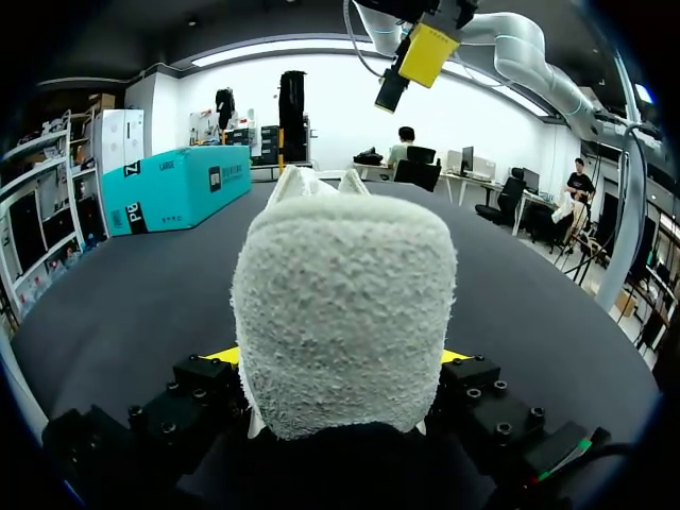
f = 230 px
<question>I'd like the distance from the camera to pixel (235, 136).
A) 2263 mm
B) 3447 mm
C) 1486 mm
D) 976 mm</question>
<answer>A</answer>
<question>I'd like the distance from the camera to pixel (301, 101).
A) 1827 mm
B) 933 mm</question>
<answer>A</answer>
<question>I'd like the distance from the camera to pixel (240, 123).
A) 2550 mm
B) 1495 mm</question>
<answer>A</answer>
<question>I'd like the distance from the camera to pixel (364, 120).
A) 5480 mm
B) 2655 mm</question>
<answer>B</answer>
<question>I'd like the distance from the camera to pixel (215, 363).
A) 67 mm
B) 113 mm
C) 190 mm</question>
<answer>A</answer>
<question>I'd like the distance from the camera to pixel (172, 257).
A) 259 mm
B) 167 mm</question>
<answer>A</answer>
